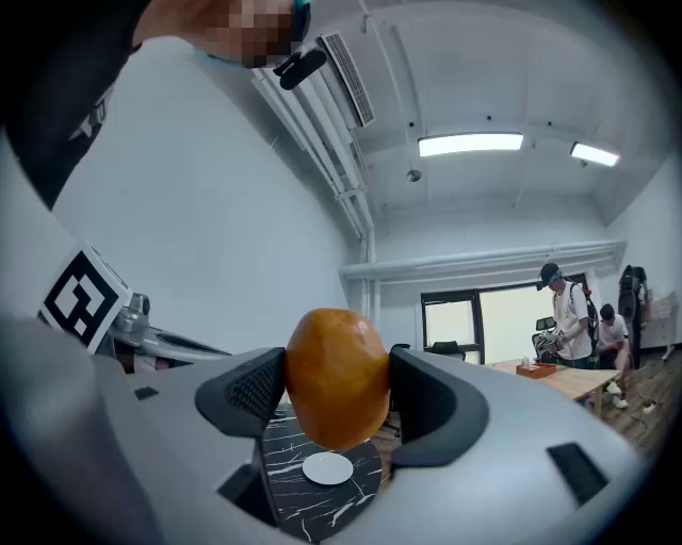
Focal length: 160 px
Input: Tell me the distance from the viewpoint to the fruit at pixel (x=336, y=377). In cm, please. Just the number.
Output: 6.8
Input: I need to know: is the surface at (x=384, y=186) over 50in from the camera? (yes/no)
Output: Yes
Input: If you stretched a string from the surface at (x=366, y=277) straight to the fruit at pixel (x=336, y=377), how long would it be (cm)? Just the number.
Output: 227.1
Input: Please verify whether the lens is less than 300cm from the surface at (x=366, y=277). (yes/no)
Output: Yes
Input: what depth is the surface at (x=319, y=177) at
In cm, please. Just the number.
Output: 198.2
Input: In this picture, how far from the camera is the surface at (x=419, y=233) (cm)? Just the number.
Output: 237.2
